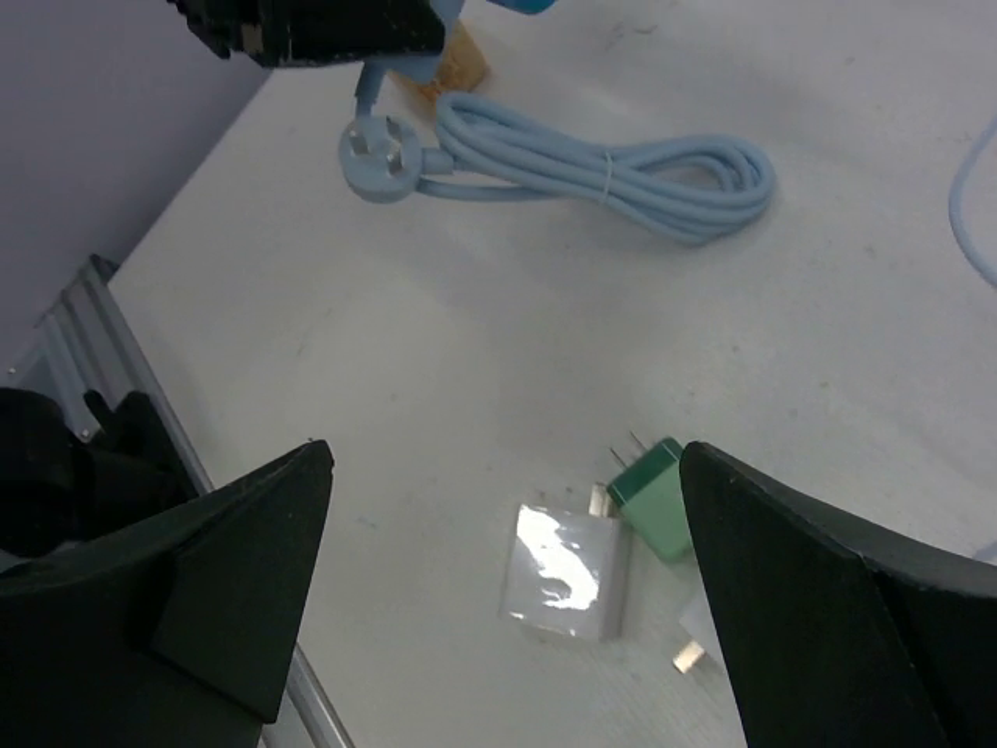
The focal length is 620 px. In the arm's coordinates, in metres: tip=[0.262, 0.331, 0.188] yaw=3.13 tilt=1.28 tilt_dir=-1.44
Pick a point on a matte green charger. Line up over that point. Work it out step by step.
Matte green charger: pixel (645, 491)
Spot straight below the gripper: (653, 533)
Gap right in the picture ≈ -0.001 m
Gap up in the picture ≈ 0.019 m
Picture right, in the arm's axes = (cos(yaw), sin(yaw)) = (cos(3.13), sin(3.13)) = (-1.000, 0.012)
Picture up, in the arm's axes = (-sin(yaw), cos(yaw)) = (-0.012, -1.000)
Move = gap right × picture right + gap up × picture up = -0.001 × (-1.000, 0.012) + 0.019 × (-0.012, -1.000) = (0.001, -0.019) m
Target = tip + move = (0.262, 0.331) + (0.001, -0.019) = (0.263, 0.312) m
Length of the move = √(0.001² + (-0.019)²) = 0.019 m
Lined up to begin with (within 0.02 m)? 0.019 < 0.02, so yes
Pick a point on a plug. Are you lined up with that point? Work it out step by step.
Plug: pixel (379, 147)
Spot straight below the gripper: (653, 533)
Gap right in the picture ≈ -0.082 m
Gap up in the picture ≈ 0.160 m
Picture right, in the arm's axes = (cos(yaw), sin(yaw)) = (cos(3.13), sin(3.13)) = (-1.000, 0.012)
Picture up, in the arm's axes = (-sin(yaw), cos(yaw)) = (-0.012, -1.000)
Move = gap right × picture right + gap up × picture up = -0.082 × (-1.000, 0.012) + 0.160 × (-0.012, -1.000) = (0.080, -0.161) m
Target = tip + move = (0.262, 0.331) + (0.080, -0.161) = (0.342, 0.170) m
Length of the move = √(0.080² + (-0.161)²) = 0.180 m
Lined up (within 0.02 m)? 0.180 ≥ 0.02, so no
